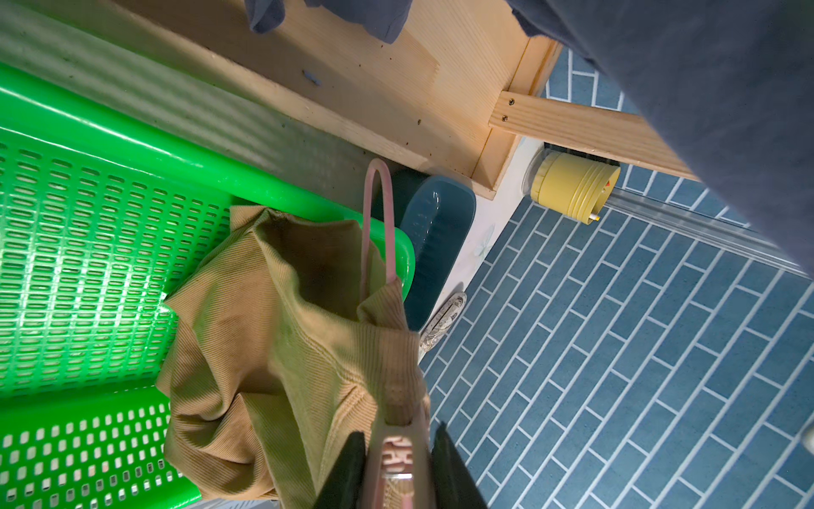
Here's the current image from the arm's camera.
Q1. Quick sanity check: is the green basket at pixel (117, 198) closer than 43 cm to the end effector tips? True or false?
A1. true

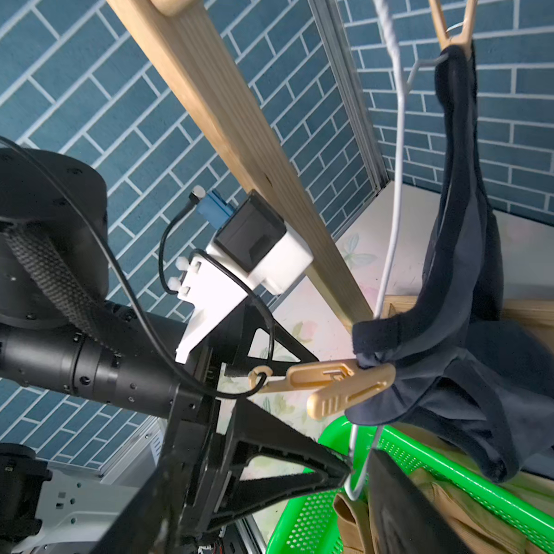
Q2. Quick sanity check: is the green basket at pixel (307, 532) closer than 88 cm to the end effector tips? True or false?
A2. true

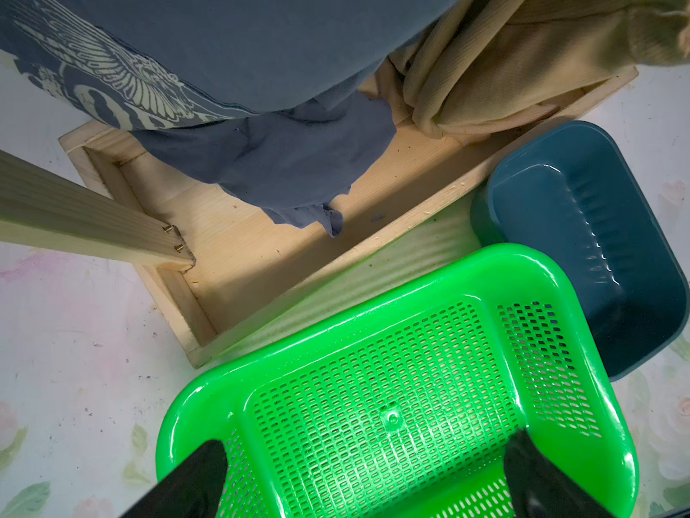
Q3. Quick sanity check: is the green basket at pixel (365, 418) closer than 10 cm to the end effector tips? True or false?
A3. false

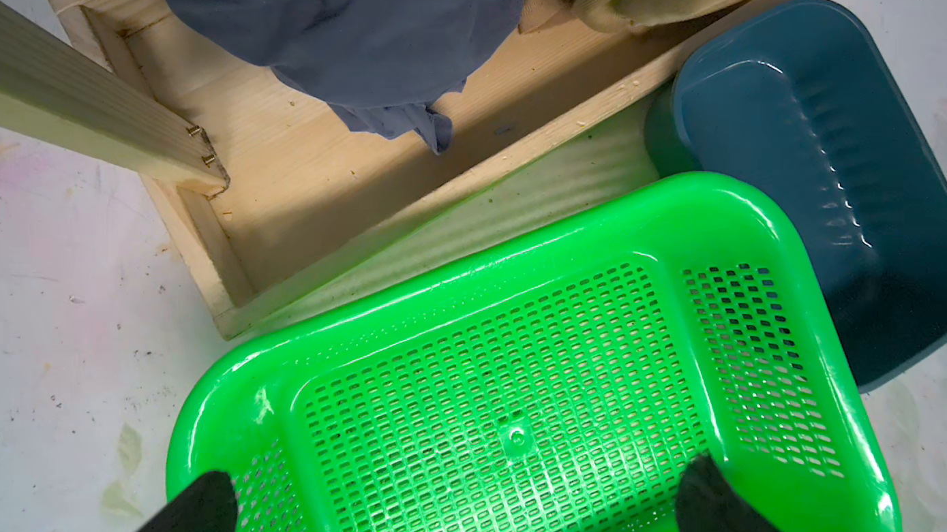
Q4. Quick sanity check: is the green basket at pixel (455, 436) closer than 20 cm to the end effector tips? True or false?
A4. false

